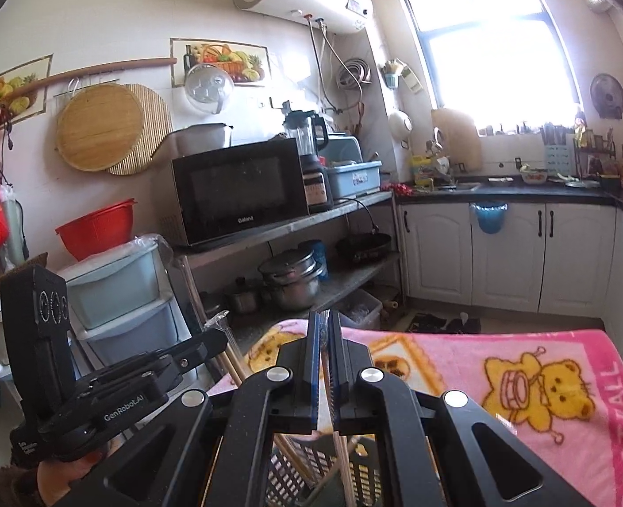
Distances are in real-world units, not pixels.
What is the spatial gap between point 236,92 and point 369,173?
81.4cm

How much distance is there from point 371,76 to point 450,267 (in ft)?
4.416

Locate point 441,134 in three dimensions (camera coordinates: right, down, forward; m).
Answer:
(0.812, -0.751, 1.449)

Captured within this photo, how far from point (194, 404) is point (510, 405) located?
0.437m

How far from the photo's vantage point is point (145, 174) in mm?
897

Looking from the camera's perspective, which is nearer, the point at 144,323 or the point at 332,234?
the point at 144,323

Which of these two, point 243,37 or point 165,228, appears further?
point 243,37

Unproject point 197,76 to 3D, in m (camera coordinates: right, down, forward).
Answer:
(-0.532, -0.808, 0.970)

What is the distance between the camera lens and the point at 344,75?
4.968ft

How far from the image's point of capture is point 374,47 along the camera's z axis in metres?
1.468

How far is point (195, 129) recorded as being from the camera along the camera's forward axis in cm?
70.1

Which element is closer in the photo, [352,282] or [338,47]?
[352,282]

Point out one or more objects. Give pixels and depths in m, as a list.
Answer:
- pink bear-print blanket [502, 352]: 0.392 m
- basket [283, 472]: 0.212 m

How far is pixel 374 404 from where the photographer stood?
2.65 inches

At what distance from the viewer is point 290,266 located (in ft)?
3.302

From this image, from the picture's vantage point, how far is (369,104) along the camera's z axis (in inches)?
63.73

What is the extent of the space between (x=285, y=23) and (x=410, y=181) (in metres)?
1.424

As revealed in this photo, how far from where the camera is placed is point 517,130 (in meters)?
1.265
